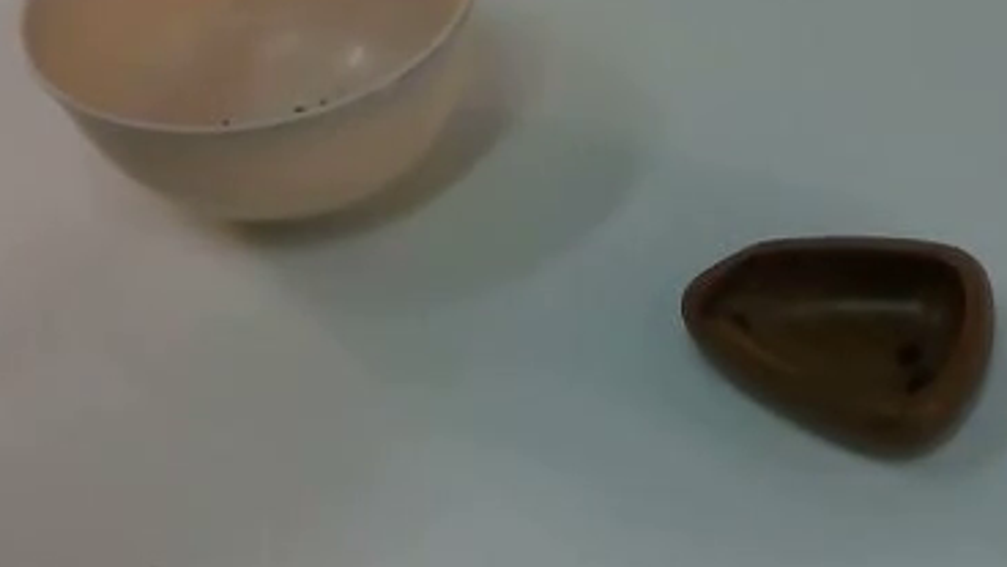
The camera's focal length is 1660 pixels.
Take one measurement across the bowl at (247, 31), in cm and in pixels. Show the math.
Physical span ~ 13.3 cm
Edge pixels: (23, 39), (458, 39)
Apparent span = 458 - 23 = 435 px
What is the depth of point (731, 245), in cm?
54.6
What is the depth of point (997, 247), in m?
0.540
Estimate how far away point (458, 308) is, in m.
0.533
